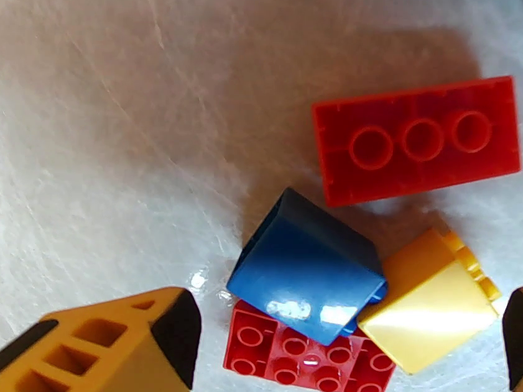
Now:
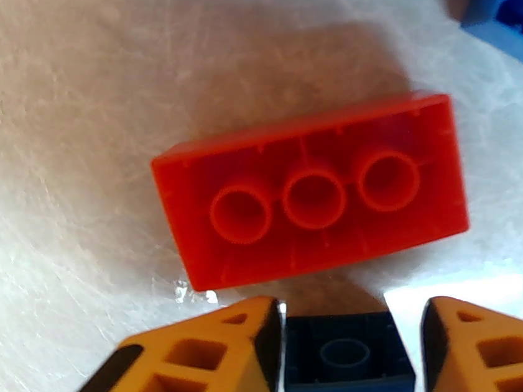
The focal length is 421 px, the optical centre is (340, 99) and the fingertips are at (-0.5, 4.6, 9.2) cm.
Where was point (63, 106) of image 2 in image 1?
[238, 40]
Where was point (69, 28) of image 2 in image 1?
out of view
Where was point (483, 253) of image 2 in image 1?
out of view
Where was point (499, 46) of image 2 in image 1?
out of view
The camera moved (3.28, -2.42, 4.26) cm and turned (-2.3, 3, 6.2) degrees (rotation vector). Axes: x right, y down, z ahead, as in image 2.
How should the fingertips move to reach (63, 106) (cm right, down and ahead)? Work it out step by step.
Match in image 1: (238, 40)
Lens distortion: too large to triangulate
Estimated depth ≈ 9.9 cm
Right of the camera ≈ -7.9 cm
Down from the camera ≈ 0.2 cm
Offset = (right, down, depth) − fingertips = (-7.9, 0.2, 9.9) − (-0.5, 4.6, 9.2) = (-7.4, -4.4, 0.7) cm
Between the fingers? no
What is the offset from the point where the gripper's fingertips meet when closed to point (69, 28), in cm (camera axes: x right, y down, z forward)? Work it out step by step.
Match in image 1: out of view, so can't triangulate
Estimated depth ≈ 9.7 cm
Right of the camera ≈ -7.7 cm
Down from the camera ≈ -2.0 cm
Offset = (right, down, depth) − fingertips = (-7.7, -2.0, 9.7) − (-0.5, 4.6, 9.2) = (-7.2, -6.6, 0.5) cm
Between the fingers? no
